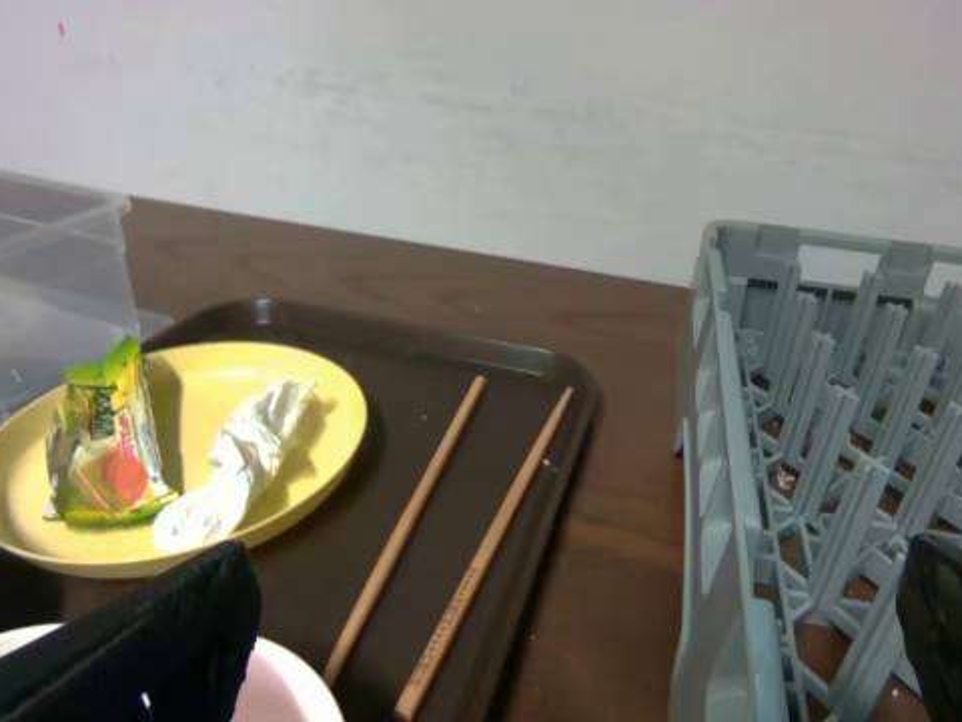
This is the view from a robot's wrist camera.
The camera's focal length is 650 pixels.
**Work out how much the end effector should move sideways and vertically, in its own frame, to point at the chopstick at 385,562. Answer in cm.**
left by 8.4 cm, then down by 14.0 cm

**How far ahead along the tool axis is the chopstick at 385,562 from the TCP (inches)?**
6.4 in

